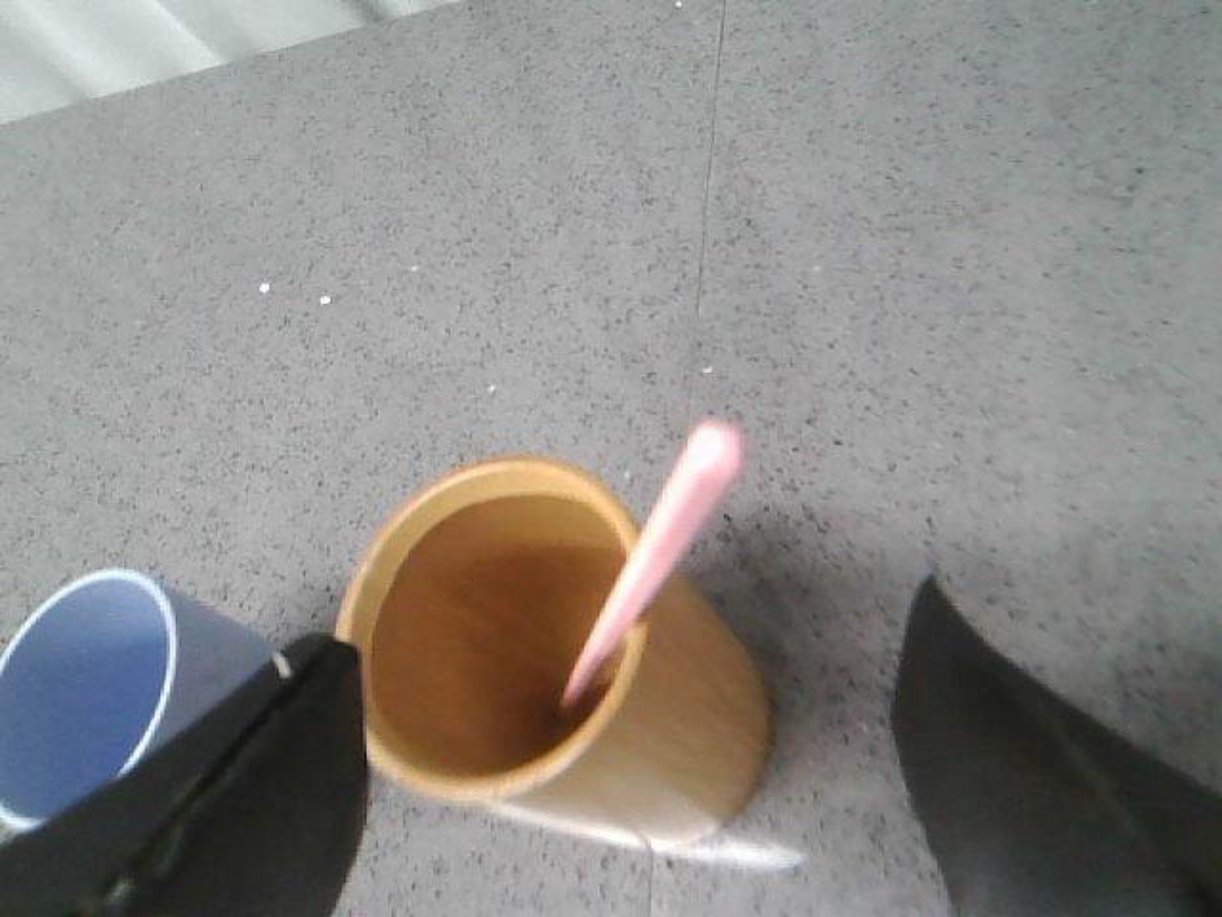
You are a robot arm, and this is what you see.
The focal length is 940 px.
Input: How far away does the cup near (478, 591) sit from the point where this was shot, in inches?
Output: 10.6 in.
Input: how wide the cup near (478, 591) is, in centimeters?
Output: 7.7 cm.
